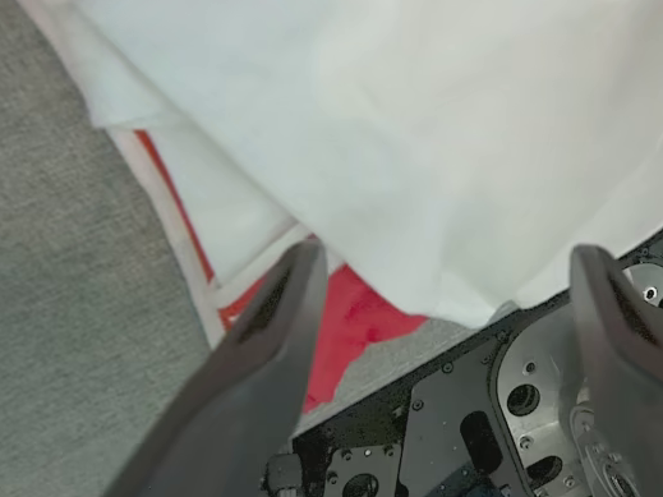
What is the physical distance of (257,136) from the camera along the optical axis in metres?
0.13

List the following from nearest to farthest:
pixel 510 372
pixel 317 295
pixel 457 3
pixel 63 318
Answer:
pixel 317 295, pixel 457 3, pixel 63 318, pixel 510 372

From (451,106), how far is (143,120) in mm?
65

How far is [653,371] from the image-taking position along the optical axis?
2.91 inches

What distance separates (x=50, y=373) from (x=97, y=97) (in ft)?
0.23

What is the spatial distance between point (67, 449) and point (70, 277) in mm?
49

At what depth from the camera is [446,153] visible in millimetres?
144

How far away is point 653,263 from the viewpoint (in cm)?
48.3

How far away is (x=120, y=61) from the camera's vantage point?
11.6 cm

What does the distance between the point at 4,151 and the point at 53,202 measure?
0.01 meters

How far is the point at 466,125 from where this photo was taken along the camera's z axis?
142 mm

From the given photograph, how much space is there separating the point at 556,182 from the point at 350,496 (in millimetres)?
376

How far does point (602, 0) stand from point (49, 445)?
168 millimetres

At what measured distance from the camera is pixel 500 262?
16.2cm

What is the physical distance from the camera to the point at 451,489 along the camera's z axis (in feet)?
1.70

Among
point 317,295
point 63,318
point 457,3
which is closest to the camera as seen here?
point 317,295

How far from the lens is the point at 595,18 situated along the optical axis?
0.13 meters

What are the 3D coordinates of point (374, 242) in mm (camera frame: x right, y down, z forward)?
(11, -2, 147)

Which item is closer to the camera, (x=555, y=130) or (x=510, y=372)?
(x=555, y=130)

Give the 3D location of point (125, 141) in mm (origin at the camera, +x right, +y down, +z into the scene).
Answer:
(-40, -21, 129)

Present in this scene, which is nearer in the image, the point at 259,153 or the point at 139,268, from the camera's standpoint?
the point at 259,153

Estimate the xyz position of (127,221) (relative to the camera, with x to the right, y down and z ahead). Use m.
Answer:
(-0.044, -0.006, 0.146)

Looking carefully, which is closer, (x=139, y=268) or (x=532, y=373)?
(x=139, y=268)
